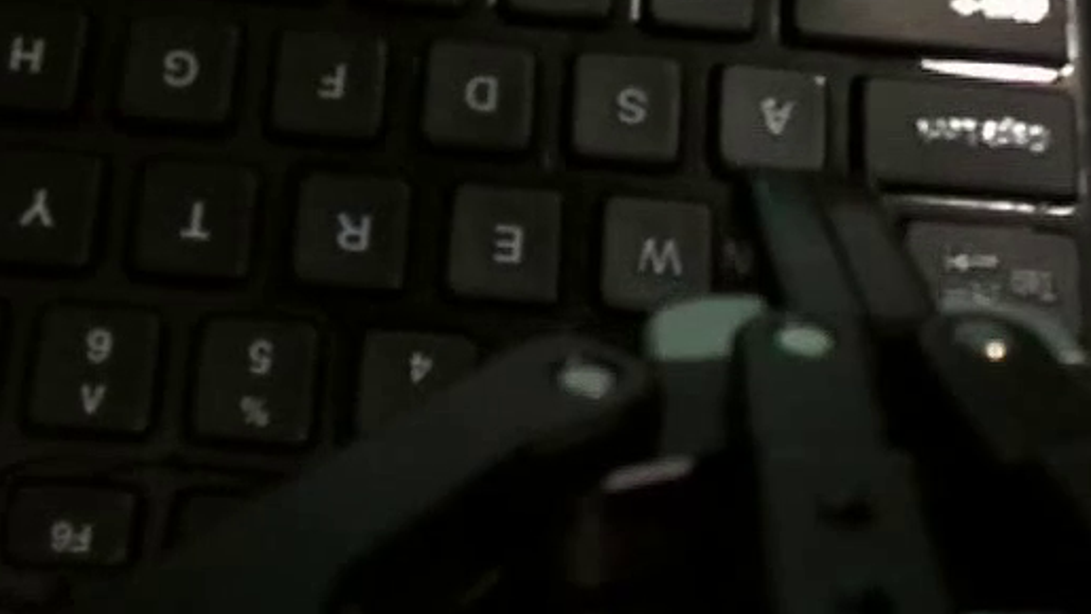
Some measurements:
the keys breadth = 14 millimeters
the keys depth estimate = 190 millimeters
